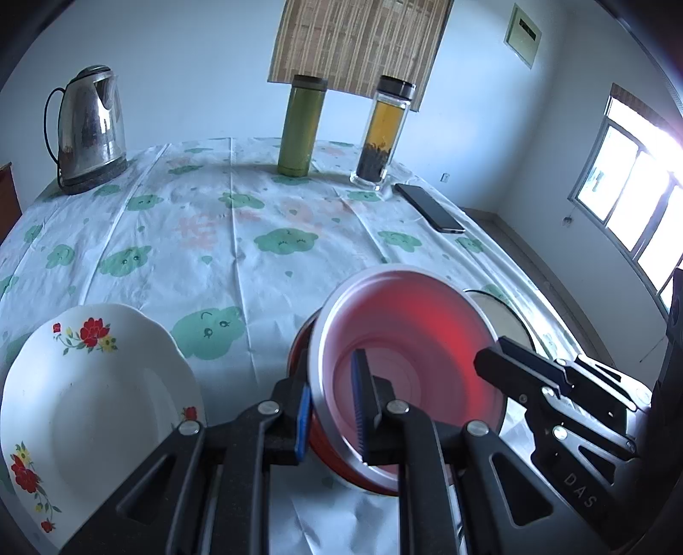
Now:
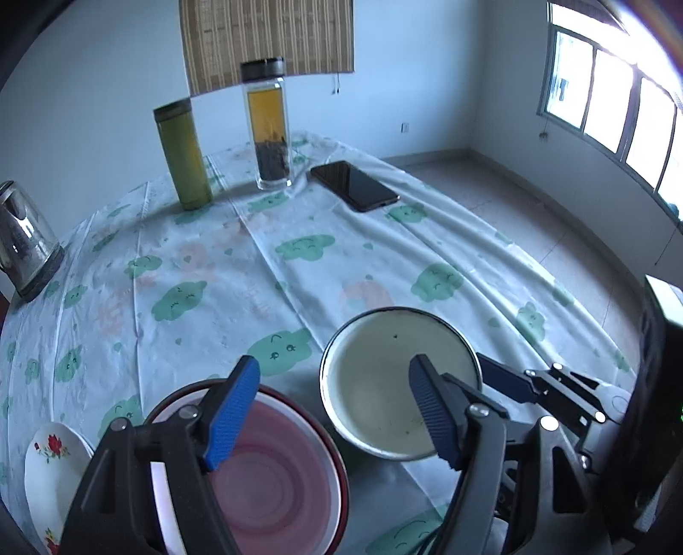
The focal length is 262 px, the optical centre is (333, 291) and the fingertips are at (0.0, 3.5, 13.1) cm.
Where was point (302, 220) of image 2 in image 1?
[394, 220]
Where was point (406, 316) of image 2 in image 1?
[491, 303]
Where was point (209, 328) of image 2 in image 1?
[322, 272]
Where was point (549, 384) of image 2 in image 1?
[580, 373]
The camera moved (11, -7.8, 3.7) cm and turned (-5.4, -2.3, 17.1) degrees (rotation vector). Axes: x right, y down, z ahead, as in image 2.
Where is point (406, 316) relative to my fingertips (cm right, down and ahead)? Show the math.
In image 1: (491, 303)
Lens distortion: too large to triangulate
Estimated depth ≈ 18.6 cm
Right of the camera = (x − centre x) × depth / focal length = (406 − 333) × 18.6 / 262 = 5.2 cm
Down from the camera = (y − centre y) × depth / focal length = (316 − 291) × 18.6 / 262 = 1.8 cm
Offset = (right, down, depth) − fingertips = (5.2, 1.8, 18.6) − (0.0, 3.5, 13.1) = (5.2, -1.7, 5.5) cm
Would the fingertips close on that exact spot? no
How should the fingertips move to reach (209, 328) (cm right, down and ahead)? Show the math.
In image 1: (322, 272)
Lens distortion: too large to triangulate
Estimated depth ≈ 22.9 cm
Right of the camera ≈ -11.9 cm
Down from the camera ≈ 3.5 cm
Offset = (right, down, depth) − fingertips = (-11.9, 3.5, 22.9) − (0.0, 3.5, 13.1) = (-11.9, 0.0, 9.8) cm
Would the fingertips close on that exact spot? no
